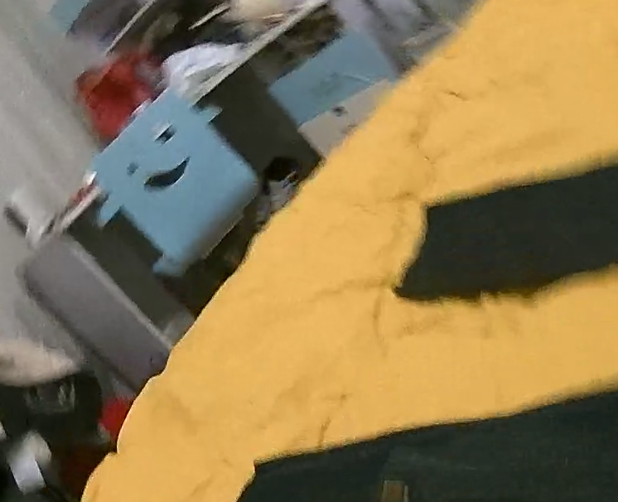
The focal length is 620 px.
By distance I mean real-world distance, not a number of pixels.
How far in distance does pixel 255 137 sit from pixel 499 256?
6.829 feet

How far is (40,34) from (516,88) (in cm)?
262.8

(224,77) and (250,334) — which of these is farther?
(224,77)

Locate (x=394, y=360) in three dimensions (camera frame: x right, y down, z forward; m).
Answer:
(0.053, 0.068, 0.376)

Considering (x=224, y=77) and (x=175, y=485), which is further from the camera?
(x=224, y=77)

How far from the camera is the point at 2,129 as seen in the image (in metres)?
2.405

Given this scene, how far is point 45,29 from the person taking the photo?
261.4 centimetres

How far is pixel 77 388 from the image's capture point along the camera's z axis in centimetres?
159.6

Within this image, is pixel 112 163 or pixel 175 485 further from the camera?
pixel 112 163

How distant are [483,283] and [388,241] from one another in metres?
0.140

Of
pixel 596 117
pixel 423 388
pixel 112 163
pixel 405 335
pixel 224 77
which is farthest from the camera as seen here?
pixel 224 77

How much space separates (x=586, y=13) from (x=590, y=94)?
0.282 metres

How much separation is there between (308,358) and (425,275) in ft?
0.336

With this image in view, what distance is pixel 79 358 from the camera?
219.4 centimetres

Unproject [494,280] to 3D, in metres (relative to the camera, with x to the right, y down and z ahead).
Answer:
(0.118, 0.018, 0.380)

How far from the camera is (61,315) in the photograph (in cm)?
218.8

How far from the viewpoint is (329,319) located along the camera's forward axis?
46.3cm

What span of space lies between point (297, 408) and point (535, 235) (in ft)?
0.637

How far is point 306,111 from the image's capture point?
86.36 inches

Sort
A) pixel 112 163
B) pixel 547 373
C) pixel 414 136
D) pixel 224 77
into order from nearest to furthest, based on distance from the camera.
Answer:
pixel 547 373, pixel 414 136, pixel 112 163, pixel 224 77

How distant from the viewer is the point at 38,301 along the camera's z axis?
7.336ft

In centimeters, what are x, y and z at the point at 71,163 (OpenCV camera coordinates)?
(-106.9, -41.2, 260.6)

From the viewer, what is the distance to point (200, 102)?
7.565 feet
